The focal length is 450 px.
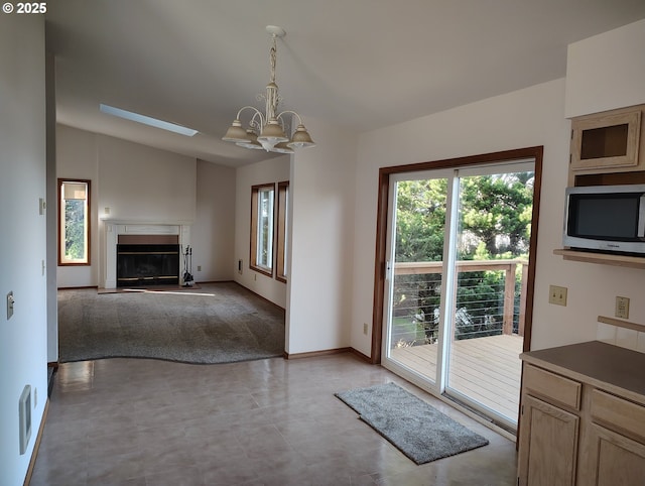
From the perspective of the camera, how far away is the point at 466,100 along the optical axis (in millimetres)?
3326

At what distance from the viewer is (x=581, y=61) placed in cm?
234

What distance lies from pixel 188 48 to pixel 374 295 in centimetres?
277

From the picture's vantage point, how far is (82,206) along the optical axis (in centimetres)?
799

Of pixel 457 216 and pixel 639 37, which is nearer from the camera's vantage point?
pixel 639 37

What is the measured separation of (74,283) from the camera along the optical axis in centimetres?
803

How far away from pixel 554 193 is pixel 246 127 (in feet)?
12.2

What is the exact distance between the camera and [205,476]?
2.58 metres

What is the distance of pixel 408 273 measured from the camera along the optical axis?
4.23 metres

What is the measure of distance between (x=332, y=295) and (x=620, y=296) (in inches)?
113

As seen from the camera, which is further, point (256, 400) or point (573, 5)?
point (256, 400)

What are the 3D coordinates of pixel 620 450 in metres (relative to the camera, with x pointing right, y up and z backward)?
(1.22, -0.85, -1.84)

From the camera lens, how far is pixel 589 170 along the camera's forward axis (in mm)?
2277

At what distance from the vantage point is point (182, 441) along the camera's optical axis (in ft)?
9.73

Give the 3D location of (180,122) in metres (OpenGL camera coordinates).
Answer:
(-1.79, 1.52, -5.66)

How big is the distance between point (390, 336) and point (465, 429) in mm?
1378

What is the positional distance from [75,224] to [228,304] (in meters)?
3.27

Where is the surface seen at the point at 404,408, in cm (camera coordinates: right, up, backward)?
(64, -130, -351)

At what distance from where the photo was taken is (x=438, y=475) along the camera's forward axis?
265cm

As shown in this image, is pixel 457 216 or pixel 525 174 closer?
pixel 525 174

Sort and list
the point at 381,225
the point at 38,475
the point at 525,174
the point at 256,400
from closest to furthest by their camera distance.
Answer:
the point at 38,475 < the point at 525,174 < the point at 256,400 < the point at 381,225

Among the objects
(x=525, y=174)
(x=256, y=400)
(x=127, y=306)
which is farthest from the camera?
(x=127, y=306)

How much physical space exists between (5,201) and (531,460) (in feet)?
8.97
